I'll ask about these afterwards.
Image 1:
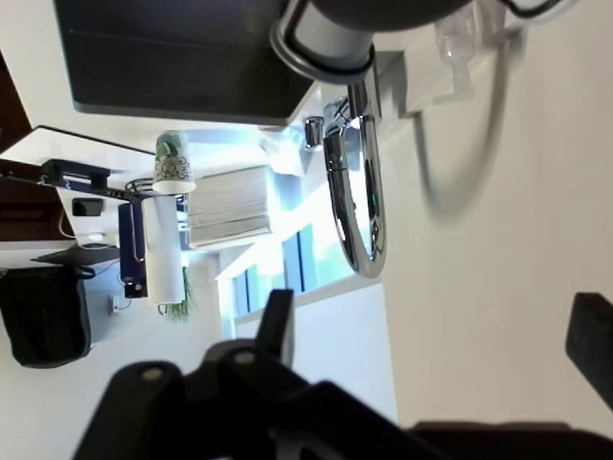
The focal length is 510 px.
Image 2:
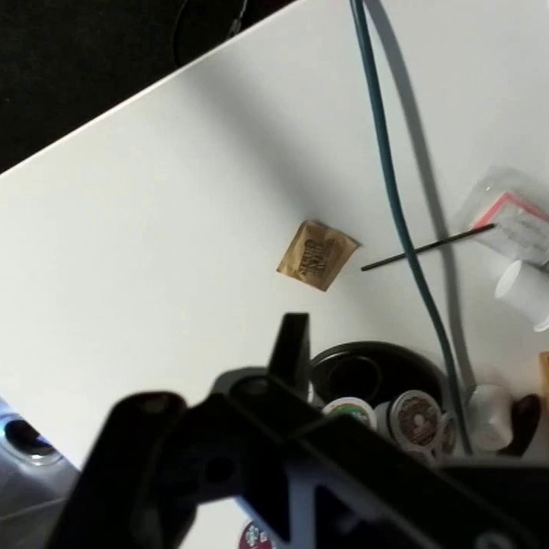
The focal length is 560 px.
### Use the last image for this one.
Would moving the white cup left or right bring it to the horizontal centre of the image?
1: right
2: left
2

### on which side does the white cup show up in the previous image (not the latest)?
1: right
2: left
2

